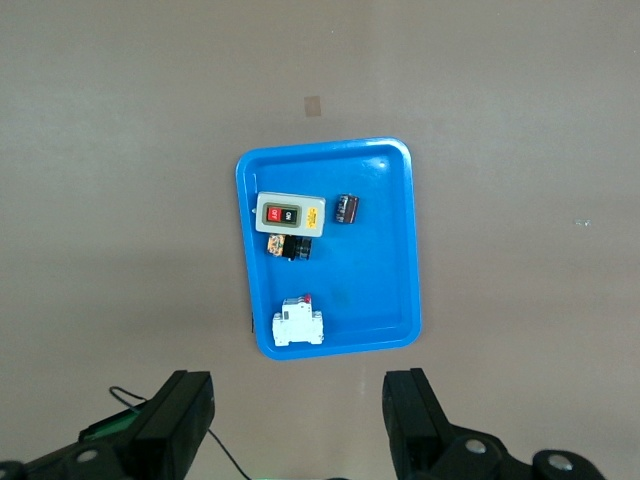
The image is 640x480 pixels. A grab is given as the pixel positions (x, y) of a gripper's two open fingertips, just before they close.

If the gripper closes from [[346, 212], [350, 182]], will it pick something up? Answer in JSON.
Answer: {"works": false, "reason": "finger_hits_object"}

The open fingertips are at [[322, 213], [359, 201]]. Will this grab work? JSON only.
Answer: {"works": false, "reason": "blocked"}

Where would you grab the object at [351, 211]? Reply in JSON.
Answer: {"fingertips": [[343, 231], [353, 185]]}

